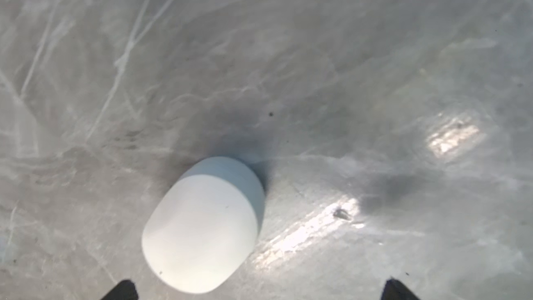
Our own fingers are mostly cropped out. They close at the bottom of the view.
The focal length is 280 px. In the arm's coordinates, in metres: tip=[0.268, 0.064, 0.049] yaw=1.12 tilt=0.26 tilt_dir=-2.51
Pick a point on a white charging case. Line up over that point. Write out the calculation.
White charging case: at (204, 224)
Going straight down, the gripper lands at: (274, 221)
Gap right in the picture ≈ -0.023 m
Gap up in the picture ≈ 0.013 m
Picture right, in the arm's axes = (cos(yaw), sin(yaw)) = (cos(1.12), sin(1.12)) = (0.436, 0.900)
Picture up, in the arm's axes = (-sin(yaw), cos(yaw)) = (-0.900, 0.436)
Move = gap right · picture right + gap up · picture up = -0.023 · (0.436, 0.900) + 0.013 · (-0.900, 0.436) = (-0.022, -0.015) m
New position = tip + move = (0.268, 0.064) + (-0.022, -0.015) = (0.246, 0.049) m
Length of the move = √((-0.022)² + (-0.015)²) = 0.027 m
Lined up to begin with (within 0.02 m)? 0.027 ≥ 0.02, so no
